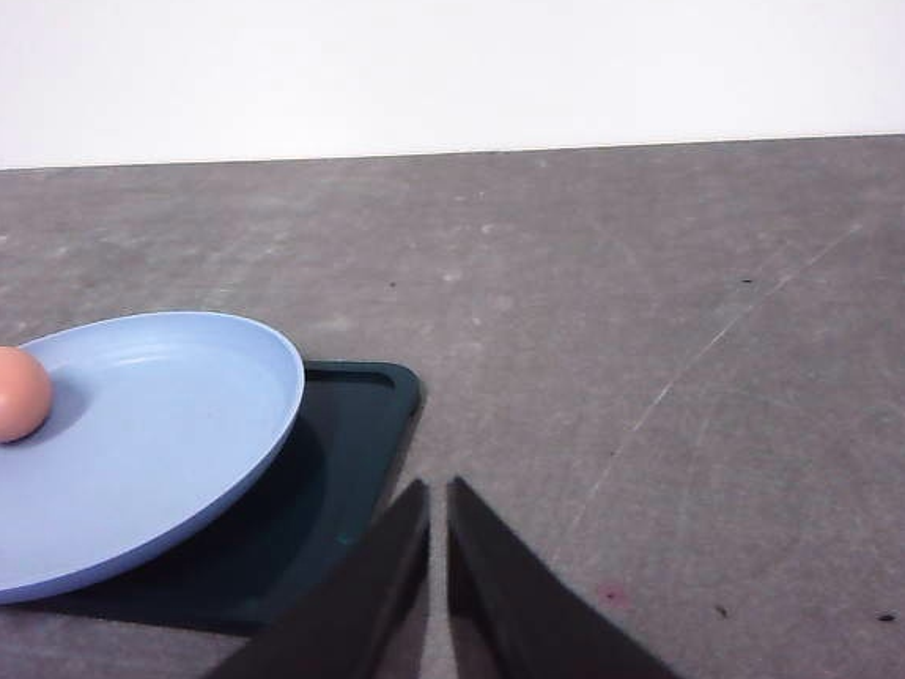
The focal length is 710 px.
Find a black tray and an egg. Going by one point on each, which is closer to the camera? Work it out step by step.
Black tray: at (235, 575), depth ≈ 27.2 cm
Egg: at (0, 389), depth ≈ 32.9 cm
Compare the depths: 27.2 < 32.9
Closer to the camera: black tray
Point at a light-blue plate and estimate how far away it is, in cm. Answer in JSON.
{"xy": [175, 405], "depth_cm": 36.3}
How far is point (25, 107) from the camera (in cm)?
74.6
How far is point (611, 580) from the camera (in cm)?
26.1
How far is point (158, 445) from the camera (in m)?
0.339
